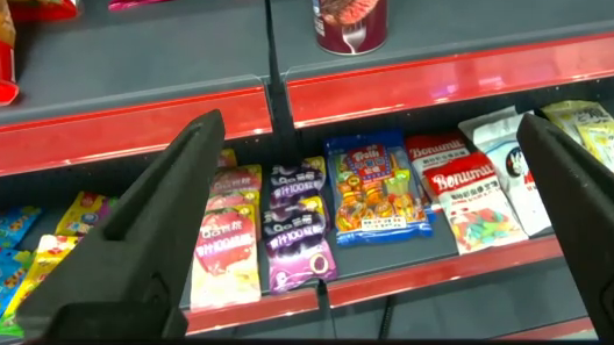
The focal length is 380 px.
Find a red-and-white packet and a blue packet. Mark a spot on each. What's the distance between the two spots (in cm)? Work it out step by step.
Red-and-white packet: at (463, 181), depth ≈ 67.7 cm
Blue packet: at (380, 209), depth ≈ 65.6 cm
Gap in the image plane ≈ 15.7 cm
Depth gap = 67.7 − 65.6 = 2.1 cm
Total distance = √(gap in the image plane² + depth gap²) = √(15.7² + 2.1²) = 15.8 cm
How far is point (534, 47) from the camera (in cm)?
32.8
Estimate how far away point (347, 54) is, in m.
0.326
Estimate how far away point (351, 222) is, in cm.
64.2
